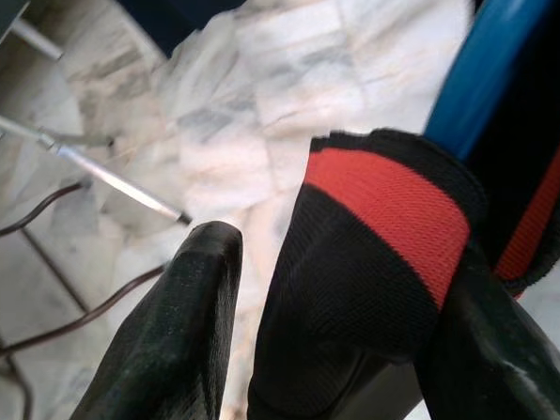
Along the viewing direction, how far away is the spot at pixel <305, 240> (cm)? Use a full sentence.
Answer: Along the camera's viewing axis, the spot at pixel <305, 240> is 7.5 centimetres out.
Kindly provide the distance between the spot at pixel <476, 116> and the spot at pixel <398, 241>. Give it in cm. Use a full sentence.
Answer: The direct distance between the spot at pixel <476, 116> and the spot at pixel <398, 241> works out to 3.0 centimetres.
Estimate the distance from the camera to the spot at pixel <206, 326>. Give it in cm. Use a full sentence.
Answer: From where the picture was taken, the spot at pixel <206, 326> is about 6.2 centimetres away.
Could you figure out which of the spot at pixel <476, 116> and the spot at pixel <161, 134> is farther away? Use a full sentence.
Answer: Between the spot at pixel <161, 134> and the spot at pixel <476, 116>, the one that lies farther from the camera is the spot at pixel <161, 134>.
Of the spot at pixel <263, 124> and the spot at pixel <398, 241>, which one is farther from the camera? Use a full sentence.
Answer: As for the spot at pixel <398, 241> and the spot at pixel <263, 124>, the farther away is the spot at pixel <263, 124>.
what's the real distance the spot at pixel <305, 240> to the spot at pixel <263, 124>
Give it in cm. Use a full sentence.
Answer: The spot at pixel <305, 240> and the spot at pixel <263, 124> sit about 96.5 centimetres from each other.
